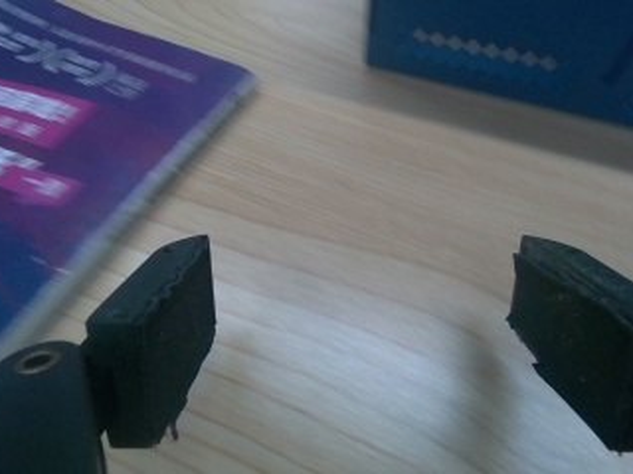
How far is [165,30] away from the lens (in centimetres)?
19.0

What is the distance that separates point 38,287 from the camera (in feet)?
0.38

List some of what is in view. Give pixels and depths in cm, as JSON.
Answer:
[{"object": "file rack", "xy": [560, 60], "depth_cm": 14.1}]

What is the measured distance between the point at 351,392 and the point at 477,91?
121mm

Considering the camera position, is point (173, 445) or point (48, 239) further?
point (48, 239)

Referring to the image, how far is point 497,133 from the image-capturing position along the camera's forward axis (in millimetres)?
150

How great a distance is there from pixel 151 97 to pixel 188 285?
0.339 feet

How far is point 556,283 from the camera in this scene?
7.1 cm

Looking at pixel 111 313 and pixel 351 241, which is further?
pixel 351 241

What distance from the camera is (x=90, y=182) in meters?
0.14

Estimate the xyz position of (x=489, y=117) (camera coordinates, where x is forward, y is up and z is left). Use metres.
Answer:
(0.155, 0.044, -0.063)

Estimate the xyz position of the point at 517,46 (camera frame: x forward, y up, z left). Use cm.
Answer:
(14.3, 6.4, -6.8)

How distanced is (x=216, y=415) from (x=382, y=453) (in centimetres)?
4.1

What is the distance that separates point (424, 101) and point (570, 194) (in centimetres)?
6.1

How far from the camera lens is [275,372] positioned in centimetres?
11.0

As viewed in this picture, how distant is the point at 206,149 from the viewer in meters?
0.15

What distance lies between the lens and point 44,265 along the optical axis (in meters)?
0.12

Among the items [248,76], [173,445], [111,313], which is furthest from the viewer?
[248,76]
